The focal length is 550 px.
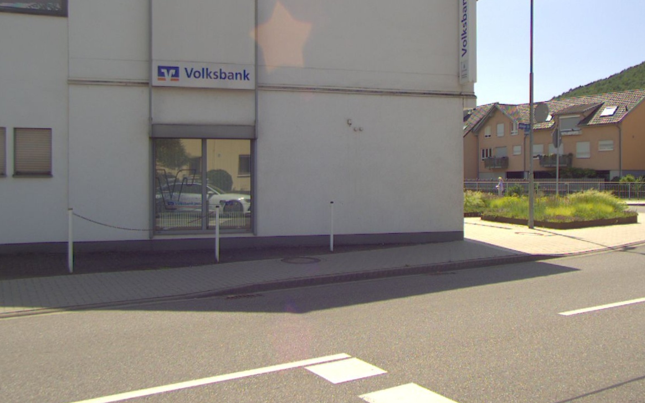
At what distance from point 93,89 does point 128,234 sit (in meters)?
2.88

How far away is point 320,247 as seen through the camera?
11313 mm

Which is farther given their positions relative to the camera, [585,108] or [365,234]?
[585,108]

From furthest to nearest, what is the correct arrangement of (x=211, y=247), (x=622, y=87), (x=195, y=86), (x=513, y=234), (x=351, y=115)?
(x=622, y=87) → (x=513, y=234) → (x=351, y=115) → (x=195, y=86) → (x=211, y=247)

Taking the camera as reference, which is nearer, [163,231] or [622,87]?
[163,231]

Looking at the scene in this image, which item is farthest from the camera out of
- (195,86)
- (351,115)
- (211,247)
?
(351,115)

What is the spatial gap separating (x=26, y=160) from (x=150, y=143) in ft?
7.75

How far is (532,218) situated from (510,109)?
4921 cm

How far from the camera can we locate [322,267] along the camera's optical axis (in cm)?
888

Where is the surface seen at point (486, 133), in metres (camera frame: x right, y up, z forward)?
(20.09, 8.05, 67.23)

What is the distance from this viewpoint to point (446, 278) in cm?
860

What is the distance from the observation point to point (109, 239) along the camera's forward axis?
1089cm

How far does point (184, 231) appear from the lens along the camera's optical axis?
1129cm

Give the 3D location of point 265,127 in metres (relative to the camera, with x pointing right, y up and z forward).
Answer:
(-1.24, 1.54, 11.61)

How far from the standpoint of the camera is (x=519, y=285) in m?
7.92

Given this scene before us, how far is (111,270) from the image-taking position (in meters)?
8.69

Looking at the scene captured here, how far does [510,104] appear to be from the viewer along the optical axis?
6460 cm

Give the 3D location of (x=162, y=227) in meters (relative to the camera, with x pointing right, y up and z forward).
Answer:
(-3.30, -0.51, 11.16)

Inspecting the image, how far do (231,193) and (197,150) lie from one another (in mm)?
1339

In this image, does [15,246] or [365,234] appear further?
[365,234]

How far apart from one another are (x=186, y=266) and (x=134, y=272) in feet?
2.96

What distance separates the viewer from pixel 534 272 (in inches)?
357

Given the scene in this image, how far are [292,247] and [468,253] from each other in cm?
354
